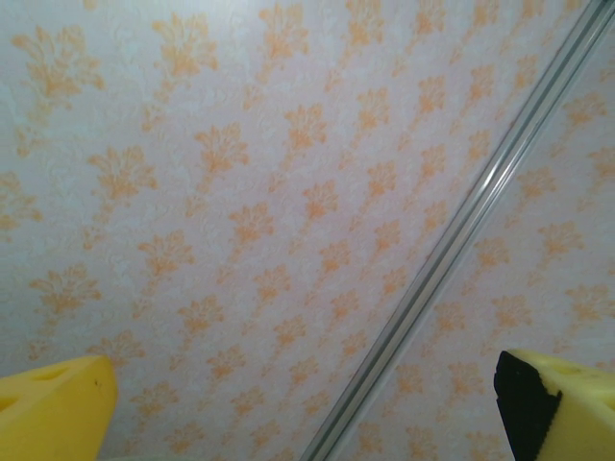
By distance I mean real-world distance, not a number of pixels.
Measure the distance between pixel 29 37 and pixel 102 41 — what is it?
46 mm

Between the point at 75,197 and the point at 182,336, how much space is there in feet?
0.655

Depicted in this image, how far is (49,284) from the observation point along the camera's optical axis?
0.337 meters

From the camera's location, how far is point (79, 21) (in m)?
0.272

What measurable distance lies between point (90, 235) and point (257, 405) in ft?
1.186

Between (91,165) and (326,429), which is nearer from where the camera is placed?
(91,165)

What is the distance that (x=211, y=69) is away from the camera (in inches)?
13.12

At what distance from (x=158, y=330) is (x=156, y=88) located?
254 mm

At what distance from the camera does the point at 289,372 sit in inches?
22.41

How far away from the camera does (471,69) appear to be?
1.639ft

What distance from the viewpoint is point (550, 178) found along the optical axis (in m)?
0.562

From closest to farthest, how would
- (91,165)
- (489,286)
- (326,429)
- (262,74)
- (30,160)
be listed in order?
(30,160)
(91,165)
(262,74)
(489,286)
(326,429)

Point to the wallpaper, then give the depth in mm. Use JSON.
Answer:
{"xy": [307, 408], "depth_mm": 633}

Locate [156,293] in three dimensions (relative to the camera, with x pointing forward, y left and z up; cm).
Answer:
(39.8, 15.5, -6.5)

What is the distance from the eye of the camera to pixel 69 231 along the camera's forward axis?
32.8 cm

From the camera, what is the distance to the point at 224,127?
0.362 metres

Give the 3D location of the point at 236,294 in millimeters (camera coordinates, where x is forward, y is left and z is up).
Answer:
(455, 79, -76)

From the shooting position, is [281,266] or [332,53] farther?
[281,266]
